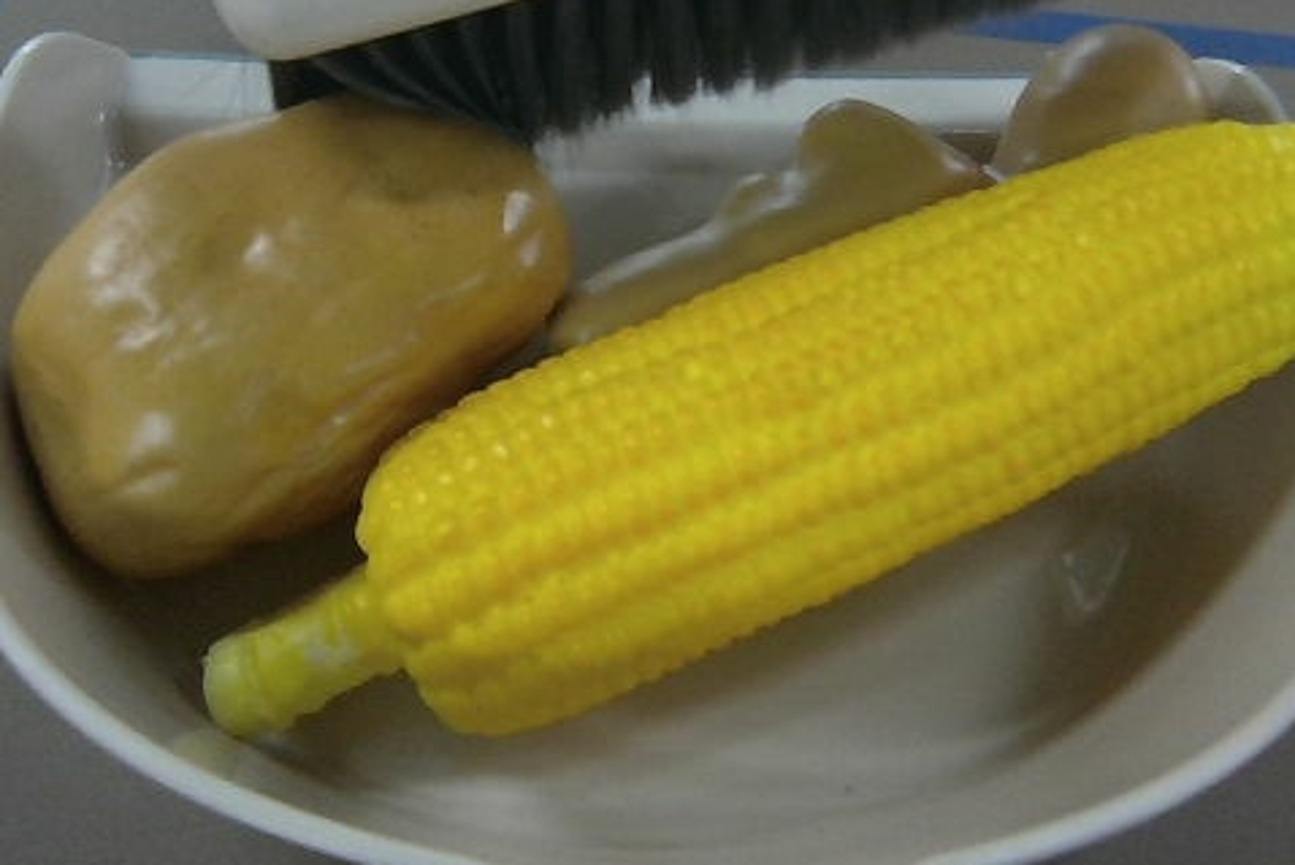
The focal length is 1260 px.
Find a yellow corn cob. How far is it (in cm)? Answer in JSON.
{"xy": [903, 399], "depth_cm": 17.1}
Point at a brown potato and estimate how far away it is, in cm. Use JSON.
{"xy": [283, 324], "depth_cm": 18.3}
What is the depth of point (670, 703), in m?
0.20
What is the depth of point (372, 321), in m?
0.18
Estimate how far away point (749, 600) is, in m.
0.17
